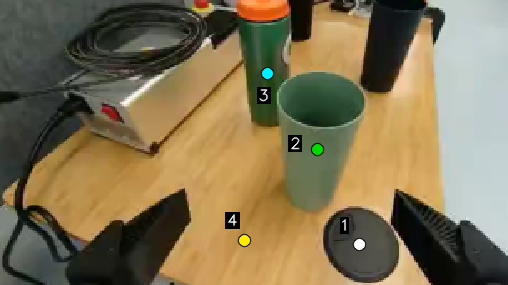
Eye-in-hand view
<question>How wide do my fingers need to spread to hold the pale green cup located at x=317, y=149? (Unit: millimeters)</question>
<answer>Approximately 69 mm.</answer>
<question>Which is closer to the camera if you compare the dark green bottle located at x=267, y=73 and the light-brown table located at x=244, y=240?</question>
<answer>The light-brown table.</answer>
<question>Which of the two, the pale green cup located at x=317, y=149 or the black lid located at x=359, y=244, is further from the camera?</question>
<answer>The black lid.</answer>
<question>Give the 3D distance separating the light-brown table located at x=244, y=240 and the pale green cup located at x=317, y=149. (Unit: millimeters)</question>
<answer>Approximately 160 mm.</answer>
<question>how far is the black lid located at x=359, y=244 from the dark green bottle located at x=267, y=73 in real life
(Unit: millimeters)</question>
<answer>Approximately 260 mm.</answer>
